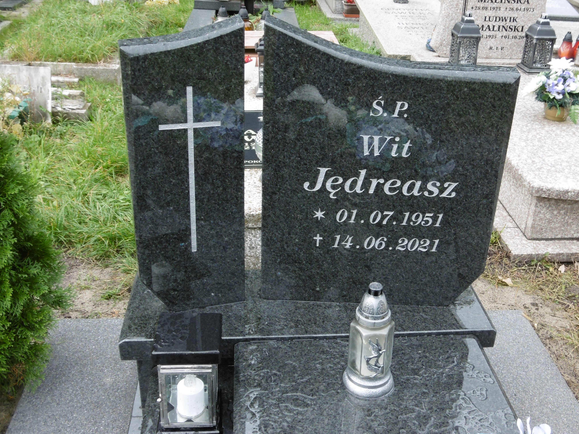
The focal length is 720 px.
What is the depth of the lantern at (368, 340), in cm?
170.8
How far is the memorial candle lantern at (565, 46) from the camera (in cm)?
522.4
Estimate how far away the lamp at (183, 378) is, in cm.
168.8
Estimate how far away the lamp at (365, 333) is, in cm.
170.8
